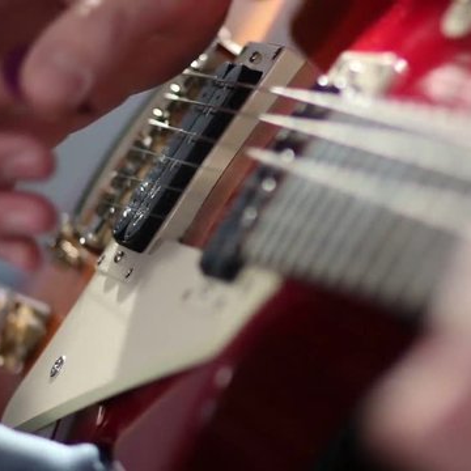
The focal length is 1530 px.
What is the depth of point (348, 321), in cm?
46.7
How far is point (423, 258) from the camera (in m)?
0.418
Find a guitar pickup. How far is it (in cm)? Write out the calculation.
Position in the image: (204, 144)
Edges: (126, 246), (280, 47)
Apparent span = sqrt((280 - 126)^2 + (246 - 47)^2) = 252 px
Real span ≈ 9.4 cm
Depth = focal length * real span / apparent span = 1530 * 9.4 / 252 = 57.1 cm
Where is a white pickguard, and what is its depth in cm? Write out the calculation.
Position in the image: (136, 331)
Edges: (3, 420), (272, 274)
Apparent span = sqrt((272 - 3)^2 + (420 - 274)^2) = 306 px
Real span ≈ 11.1 cm
Depth = focal length * real span / apparent span = 1530 * 11.1 / 306 = 55.5 cm
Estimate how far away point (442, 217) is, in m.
0.426
